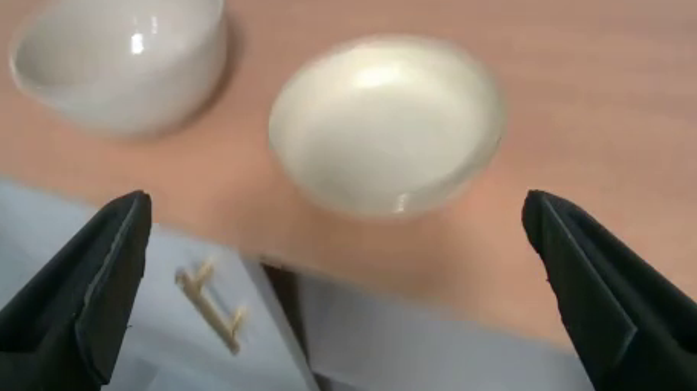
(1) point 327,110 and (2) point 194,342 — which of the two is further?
(2) point 194,342

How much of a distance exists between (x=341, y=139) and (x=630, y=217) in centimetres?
16.5

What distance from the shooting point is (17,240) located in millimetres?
543

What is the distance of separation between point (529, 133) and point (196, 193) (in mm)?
207

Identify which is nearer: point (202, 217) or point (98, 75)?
point (202, 217)

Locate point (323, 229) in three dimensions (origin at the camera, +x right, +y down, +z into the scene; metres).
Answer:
(-0.014, 0.019, 0.277)

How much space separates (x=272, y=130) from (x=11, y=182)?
0.193 m

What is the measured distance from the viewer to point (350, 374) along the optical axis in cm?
60.1

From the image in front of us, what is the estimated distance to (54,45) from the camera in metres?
0.347

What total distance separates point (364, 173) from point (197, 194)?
103mm

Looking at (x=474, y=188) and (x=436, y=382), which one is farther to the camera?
(x=436, y=382)

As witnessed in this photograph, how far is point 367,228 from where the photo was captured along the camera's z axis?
0.902ft

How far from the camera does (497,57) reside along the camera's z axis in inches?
14.45

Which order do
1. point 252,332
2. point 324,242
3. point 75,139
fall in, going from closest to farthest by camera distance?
point 324,242, point 75,139, point 252,332

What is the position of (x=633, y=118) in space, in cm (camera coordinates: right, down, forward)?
(17.0, -4.6, 31.5)

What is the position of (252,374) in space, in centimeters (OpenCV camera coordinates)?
(-12.5, 23.5, 63.2)

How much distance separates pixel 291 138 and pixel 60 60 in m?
0.187

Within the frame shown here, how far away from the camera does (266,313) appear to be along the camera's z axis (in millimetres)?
437

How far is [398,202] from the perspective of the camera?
0.273 meters

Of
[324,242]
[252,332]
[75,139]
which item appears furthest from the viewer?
[252,332]

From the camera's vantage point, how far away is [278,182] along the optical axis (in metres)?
0.302

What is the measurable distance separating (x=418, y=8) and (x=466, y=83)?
0.420ft

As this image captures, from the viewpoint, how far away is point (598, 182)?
0.932 ft
